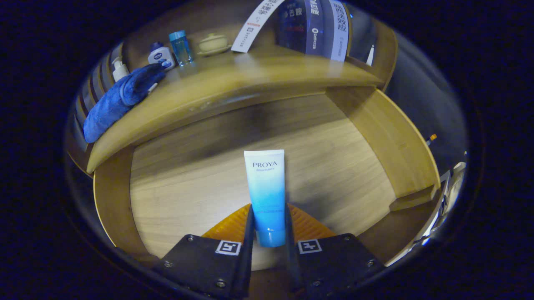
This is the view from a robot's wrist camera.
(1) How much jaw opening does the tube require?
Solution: roughly 3.3 cm
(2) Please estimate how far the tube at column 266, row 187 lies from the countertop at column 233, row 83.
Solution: roughly 11.8 cm
